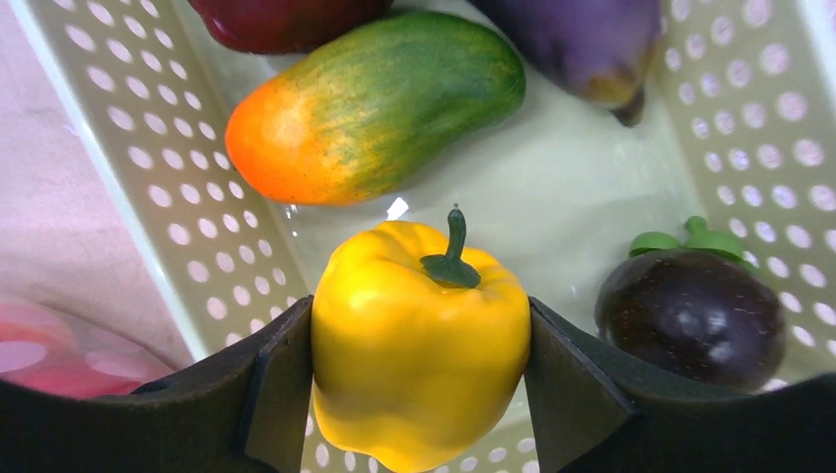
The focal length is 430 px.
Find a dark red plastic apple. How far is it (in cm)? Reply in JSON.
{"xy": [259, 27], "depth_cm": 15.7}
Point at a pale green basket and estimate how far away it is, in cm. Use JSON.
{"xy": [564, 182], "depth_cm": 20.1}
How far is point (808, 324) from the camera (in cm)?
14.6
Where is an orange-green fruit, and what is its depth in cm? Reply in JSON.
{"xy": [352, 118], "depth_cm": 15.4}
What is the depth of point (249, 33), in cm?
15.9
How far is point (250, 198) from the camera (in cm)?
20.5
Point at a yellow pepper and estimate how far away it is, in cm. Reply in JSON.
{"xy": [422, 317], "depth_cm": 11.1}
